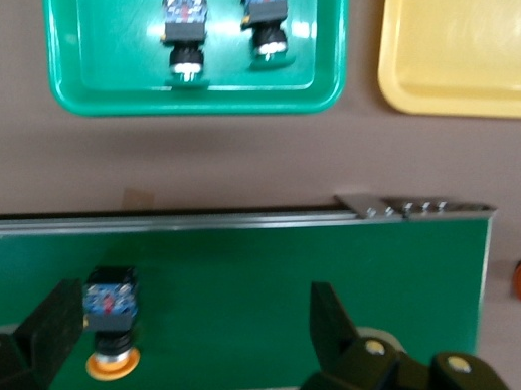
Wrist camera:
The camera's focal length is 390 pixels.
What's the sideways correction so the jaws line up with the yellow tray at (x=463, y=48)?
[a] 233 millimeters to the left [b] 233 millimeters to the right

[b] 233 millimeters to the right

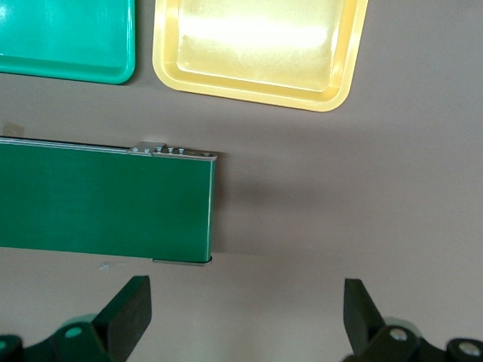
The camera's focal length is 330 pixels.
What's the sideways correction so the jaws line up with the yellow tray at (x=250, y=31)?

17 millimeters to the left.

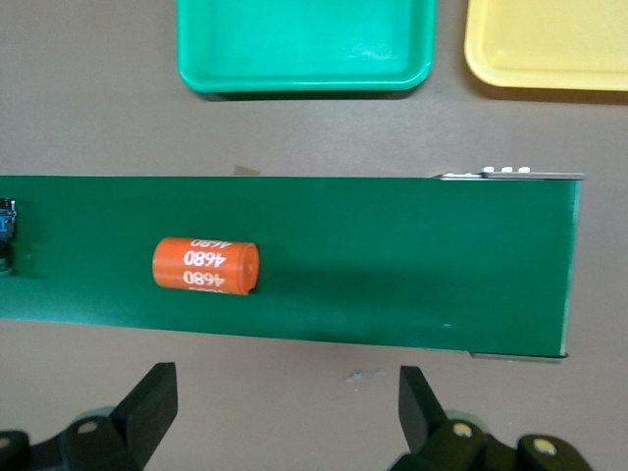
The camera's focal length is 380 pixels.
What's the sideways correction so the jaws line up with the yellow tray at (x=522, y=43)?
[a] 208 millimeters to the right [b] 208 millimeters to the left

[a] 208 millimeters to the right

